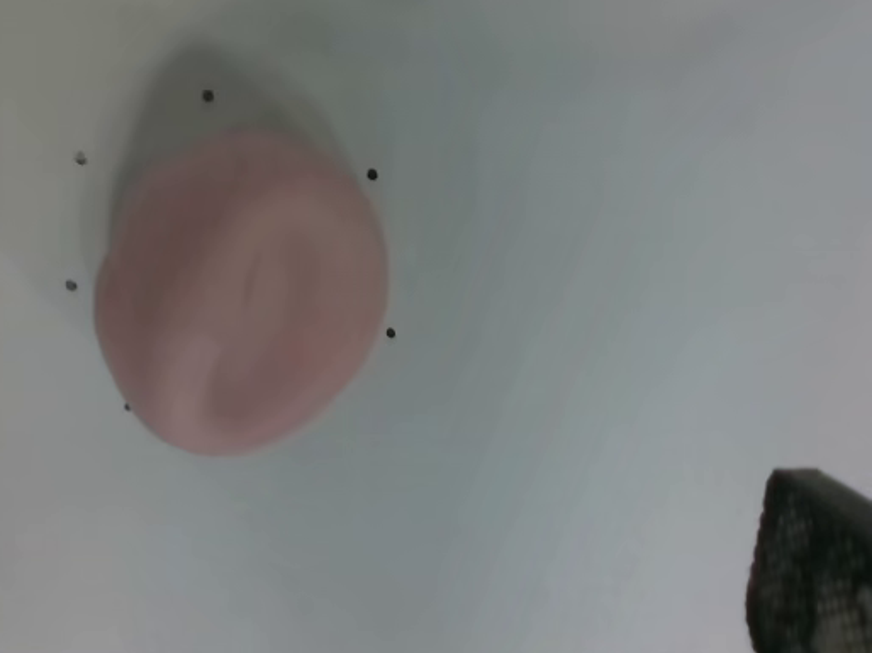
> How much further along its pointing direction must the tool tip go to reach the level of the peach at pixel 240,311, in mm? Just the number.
91
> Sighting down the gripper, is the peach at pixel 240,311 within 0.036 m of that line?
yes
